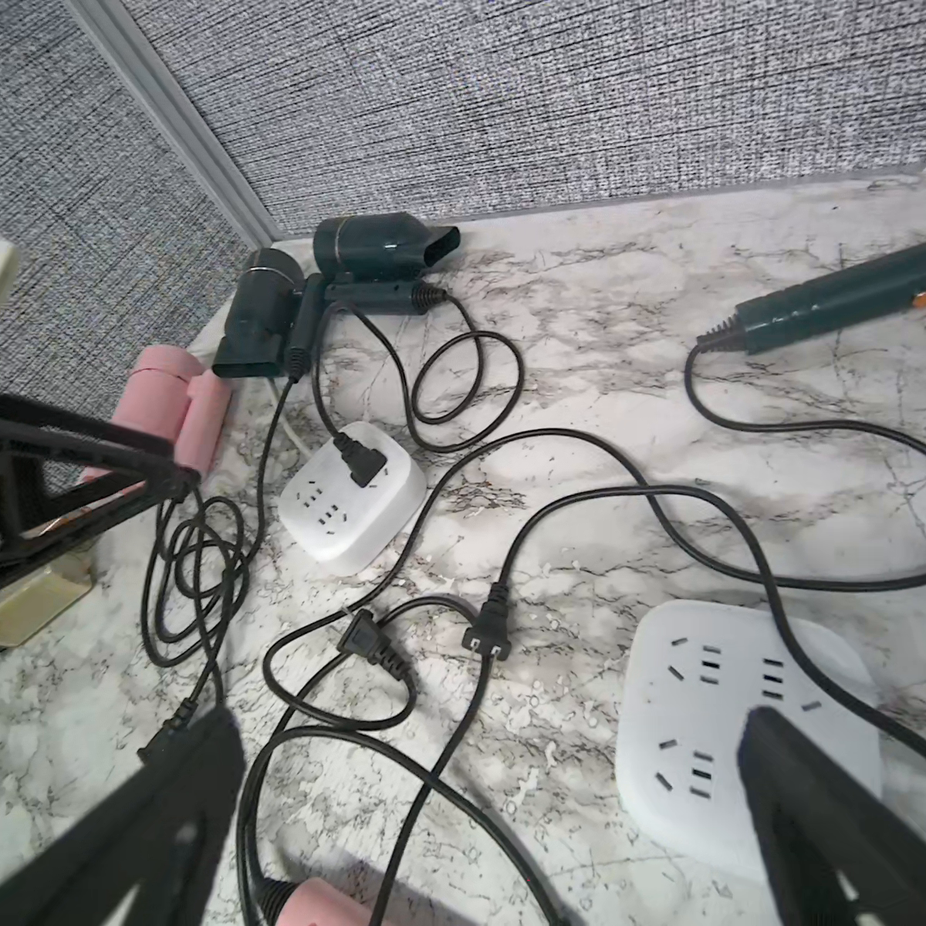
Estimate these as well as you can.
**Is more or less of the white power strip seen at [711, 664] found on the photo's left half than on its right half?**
Less

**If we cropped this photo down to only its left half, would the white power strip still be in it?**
No

